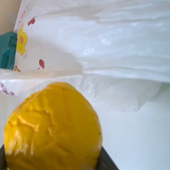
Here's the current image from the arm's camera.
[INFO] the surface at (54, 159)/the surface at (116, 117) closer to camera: the surface at (54, 159)
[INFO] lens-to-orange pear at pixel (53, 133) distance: 67 millimetres
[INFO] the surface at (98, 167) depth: 76 millimetres
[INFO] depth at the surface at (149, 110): 225 millimetres
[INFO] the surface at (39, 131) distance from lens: 67 millimetres
